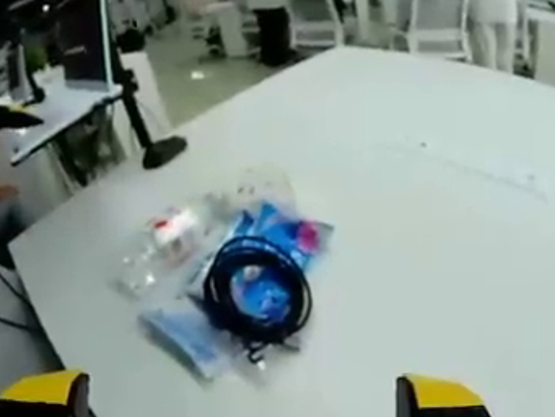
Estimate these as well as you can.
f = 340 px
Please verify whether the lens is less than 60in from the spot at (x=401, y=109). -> Yes
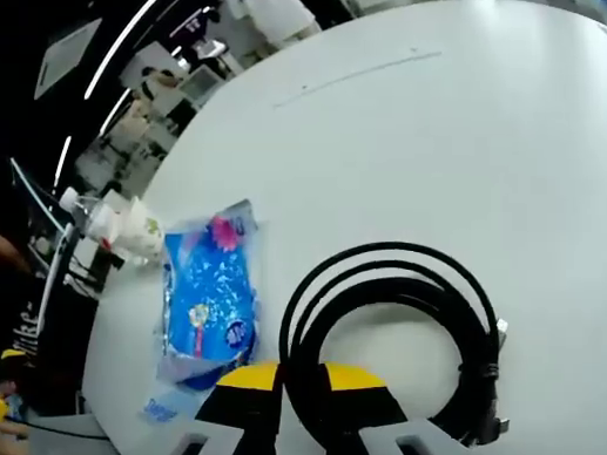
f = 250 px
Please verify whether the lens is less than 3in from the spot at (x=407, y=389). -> No
